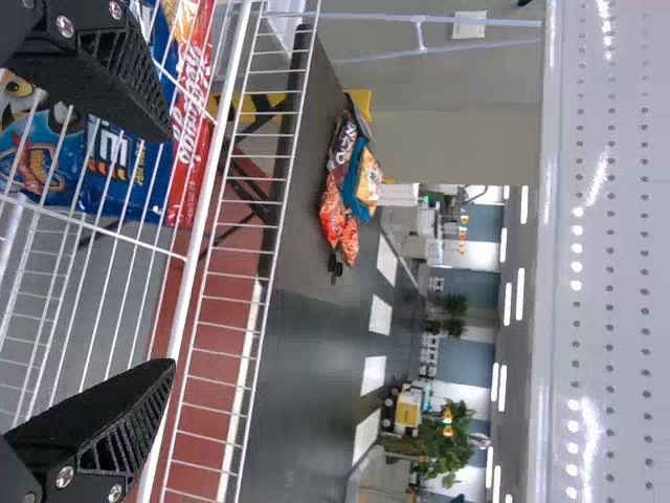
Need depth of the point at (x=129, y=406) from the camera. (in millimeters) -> 124 mm
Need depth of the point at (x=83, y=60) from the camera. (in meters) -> 0.105 m
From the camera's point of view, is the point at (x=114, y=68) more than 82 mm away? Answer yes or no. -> yes
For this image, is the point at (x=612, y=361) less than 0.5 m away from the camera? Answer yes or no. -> yes
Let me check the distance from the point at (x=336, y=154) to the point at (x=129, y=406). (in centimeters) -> 129.2 cm
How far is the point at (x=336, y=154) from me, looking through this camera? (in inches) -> 53.7 in
